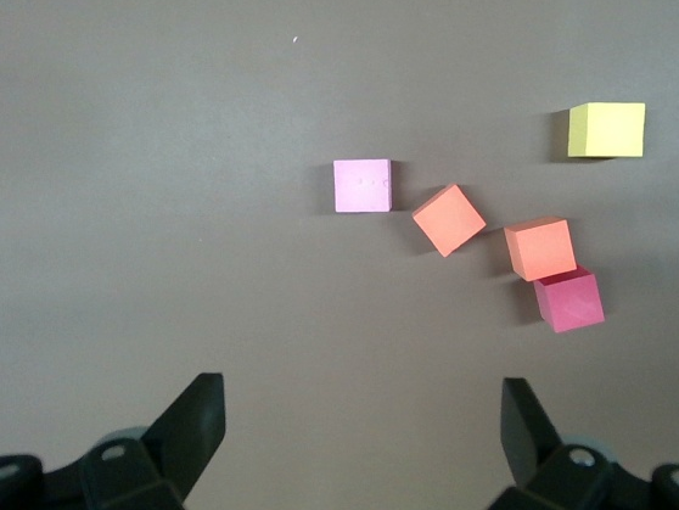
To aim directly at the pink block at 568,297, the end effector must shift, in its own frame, down.
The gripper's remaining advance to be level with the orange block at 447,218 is 38 cm.
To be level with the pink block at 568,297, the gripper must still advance 38 cm.
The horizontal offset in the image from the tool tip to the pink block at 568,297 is 22 cm to the right.
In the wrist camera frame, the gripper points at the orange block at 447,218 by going up.
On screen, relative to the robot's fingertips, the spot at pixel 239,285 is higher.
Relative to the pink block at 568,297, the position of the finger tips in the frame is lower.
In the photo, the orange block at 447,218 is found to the right of the gripper.
